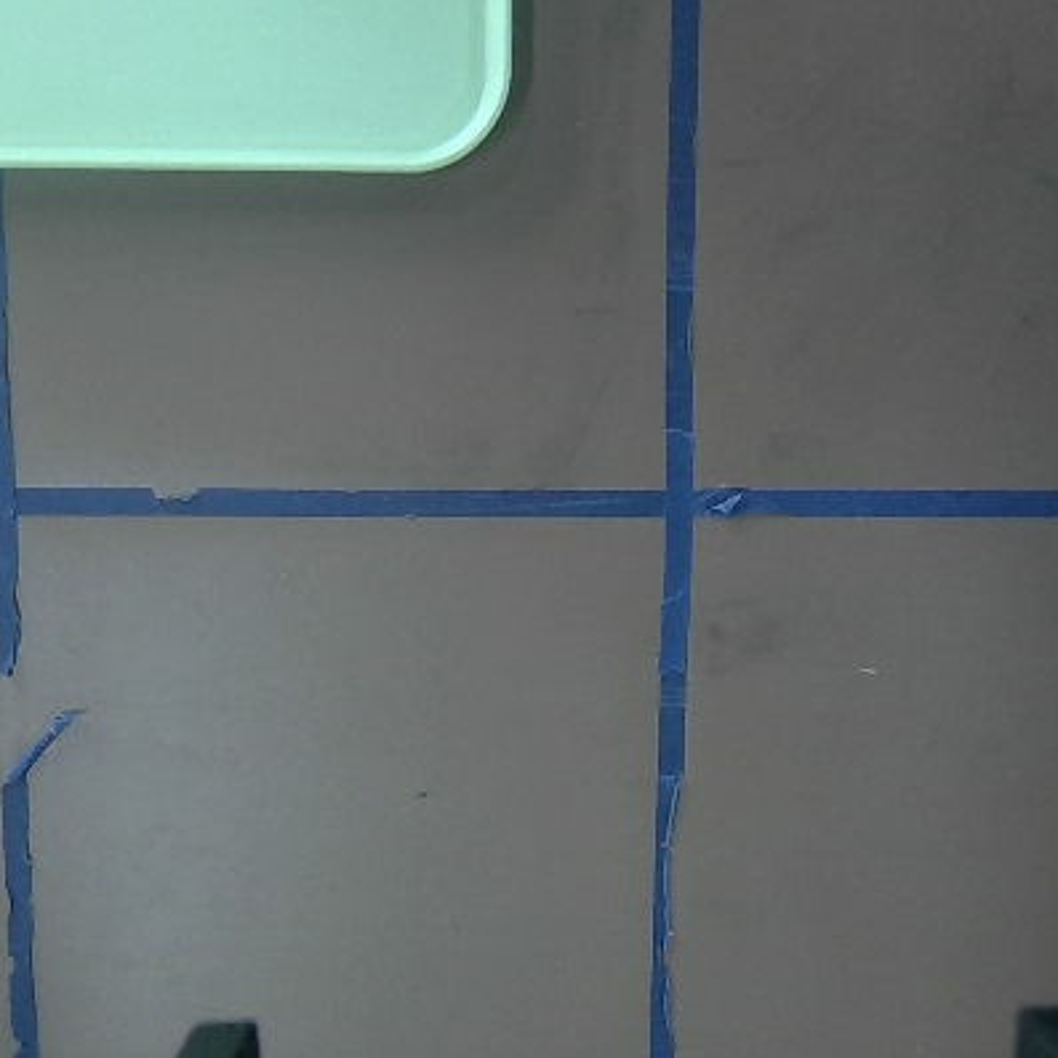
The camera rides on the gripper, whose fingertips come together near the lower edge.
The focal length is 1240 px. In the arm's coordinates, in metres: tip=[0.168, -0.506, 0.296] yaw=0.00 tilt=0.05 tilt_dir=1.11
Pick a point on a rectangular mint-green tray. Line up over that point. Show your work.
Rectangular mint-green tray: at (334, 62)
Spot straight below the gripper: (562, 706)
Error right in the image ≈ -0.073 m
Error up in the image ≈ 0.226 m
Image right, in the arm's axes = (cos(yaw), sin(yaw)) = (cos(0.00), sin(0.00)) = (1.000, 0.000)
Image up, in the arm's axes = (-sin(yaw), cos(yaw)) = (0.000, 1.000)
Move = error right × image right + error up × image up = -0.073 × (1.000, 0.000) + 0.226 × (0.000, 1.000) = (-0.073, 0.226) m
New position = tip + move = (0.168, -0.506) + (-0.073, 0.226) = (0.095, -0.280) m
Length of the move = √((-0.073)² + 0.226²) = 0.237 m
Lined up before the move (within 0.02 m)? 0.237 ≥ 0.02, so no
